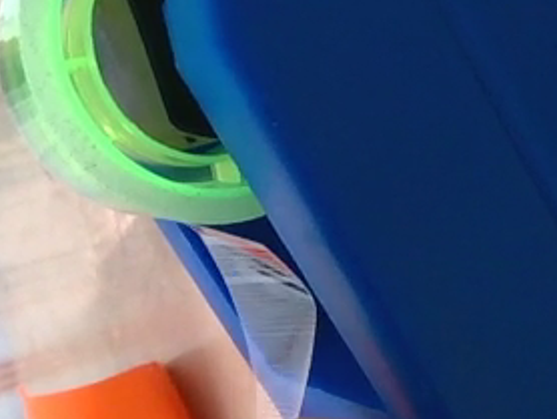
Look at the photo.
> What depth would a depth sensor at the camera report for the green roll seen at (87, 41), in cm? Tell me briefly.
It's roughly 7.8 cm from the lens.
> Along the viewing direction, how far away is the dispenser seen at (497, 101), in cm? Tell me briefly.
8.0 cm or so.
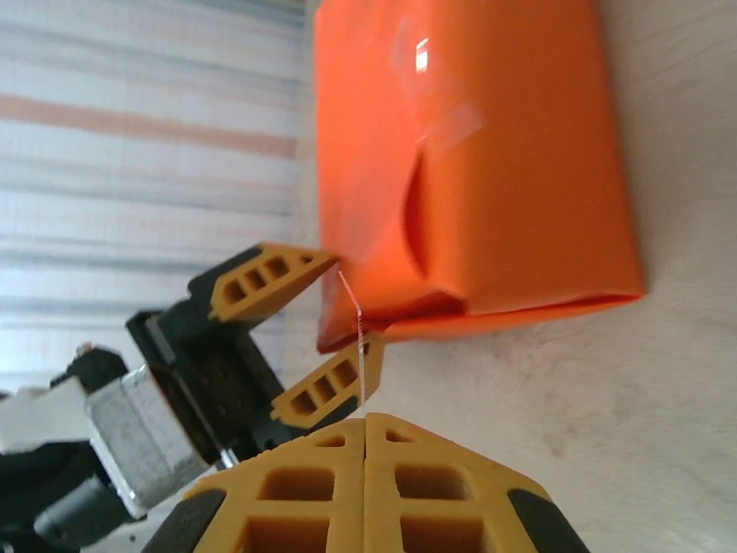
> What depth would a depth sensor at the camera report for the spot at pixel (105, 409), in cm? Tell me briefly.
It's roughly 14.6 cm from the lens.
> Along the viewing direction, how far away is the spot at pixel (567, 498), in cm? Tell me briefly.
17.2 cm or so.
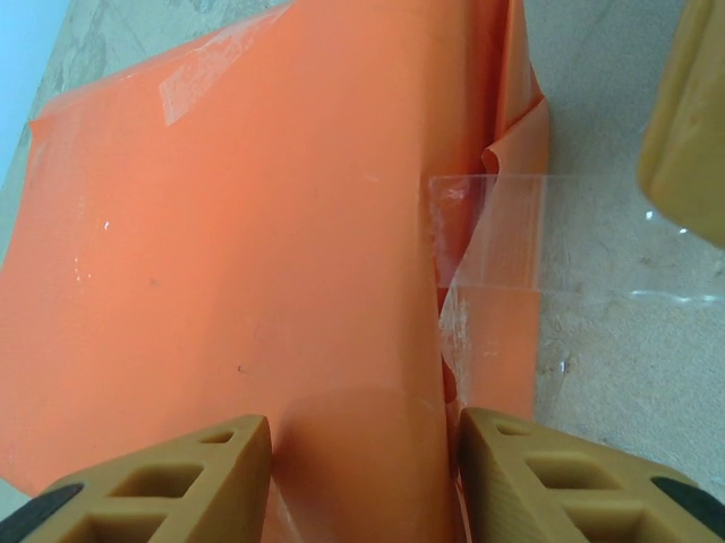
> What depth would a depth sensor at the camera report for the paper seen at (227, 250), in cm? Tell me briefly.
It's roughly 11.0 cm from the lens.
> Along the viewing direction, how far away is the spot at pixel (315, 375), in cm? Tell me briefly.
8.9 cm or so.
